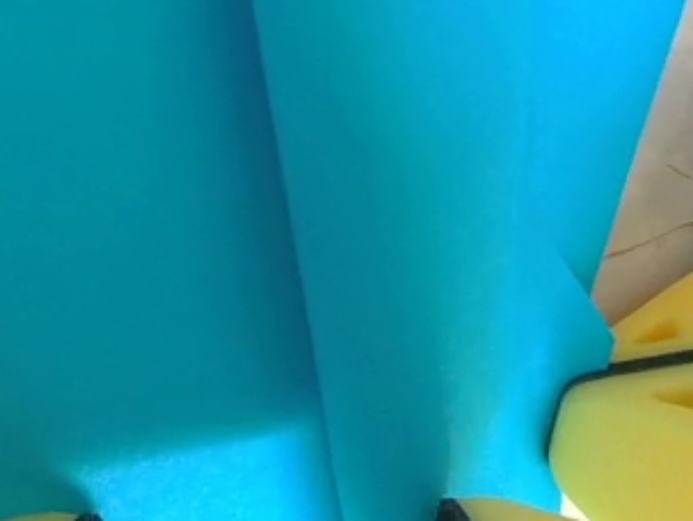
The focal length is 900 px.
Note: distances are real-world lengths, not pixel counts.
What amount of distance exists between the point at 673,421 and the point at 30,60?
0.267 ft

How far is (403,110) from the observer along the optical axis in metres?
0.084

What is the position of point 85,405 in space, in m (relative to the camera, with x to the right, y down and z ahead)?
(-0.024, 0.014, 0.083)

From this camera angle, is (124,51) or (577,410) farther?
(577,410)

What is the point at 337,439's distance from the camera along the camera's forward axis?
102mm

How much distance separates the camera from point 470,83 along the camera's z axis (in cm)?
8.7

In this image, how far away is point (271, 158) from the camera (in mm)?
84

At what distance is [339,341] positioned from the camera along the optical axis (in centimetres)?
9.5

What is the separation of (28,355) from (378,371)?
0.037 m

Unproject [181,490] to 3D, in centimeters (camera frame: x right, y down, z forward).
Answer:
(-1.7, 2.4, 9.4)

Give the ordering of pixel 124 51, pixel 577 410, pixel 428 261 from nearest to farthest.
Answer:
pixel 124 51
pixel 428 261
pixel 577 410

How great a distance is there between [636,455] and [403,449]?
3.0cm

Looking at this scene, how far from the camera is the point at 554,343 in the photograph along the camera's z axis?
0.114 meters

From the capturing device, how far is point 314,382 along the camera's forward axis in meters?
0.098

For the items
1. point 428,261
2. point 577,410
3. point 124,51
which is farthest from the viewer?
point 577,410

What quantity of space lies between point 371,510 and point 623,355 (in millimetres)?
40

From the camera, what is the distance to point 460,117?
0.088 m

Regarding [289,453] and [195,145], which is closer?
[195,145]

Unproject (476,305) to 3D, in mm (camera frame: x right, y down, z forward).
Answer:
(14, 5, 98)

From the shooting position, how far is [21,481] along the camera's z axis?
82mm

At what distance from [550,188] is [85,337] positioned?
2.26 inches

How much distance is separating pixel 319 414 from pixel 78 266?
35 mm

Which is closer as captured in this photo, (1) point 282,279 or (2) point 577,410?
(1) point 282,279
